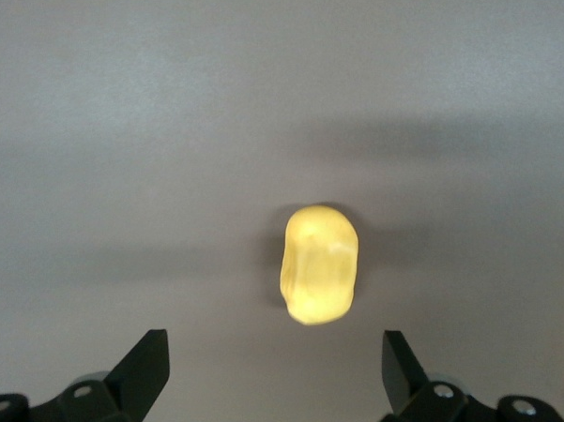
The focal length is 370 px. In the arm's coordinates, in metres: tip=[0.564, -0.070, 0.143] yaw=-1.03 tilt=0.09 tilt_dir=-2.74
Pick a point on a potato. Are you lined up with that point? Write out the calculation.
Potato: pixel (319, 264)
Going straight down, the gripper lands at: (285, 283)
Gap right in the picture ≈ 0.023 m
Gap up in the picture ≈ 0.017 m
Picture right, in the arm's axes = (cos(yaw), sin(yaw)) = (cos(-1.03), sin(-1.03)) = (0.515, -0.857)
Picture up, in the arm's axes = (-sin(yaw), cos(yaw)) = (0.857, 0.515)
Move = gap right × picture right + gap up × picture up = 0.023 × (0.515, -0.857) + 0.017 × (0.857, 0.515) = (0.026, -0.011) m
New position = tip + move = (0.564, -0.070) + (0.026, -0.011) = (0.590, -0.081) m
Distance to move = √(0.026² + (-0.011)²) = 0.028 m
Lined up (within 0.02 m)? 0.028 ≥ 0.02, so no
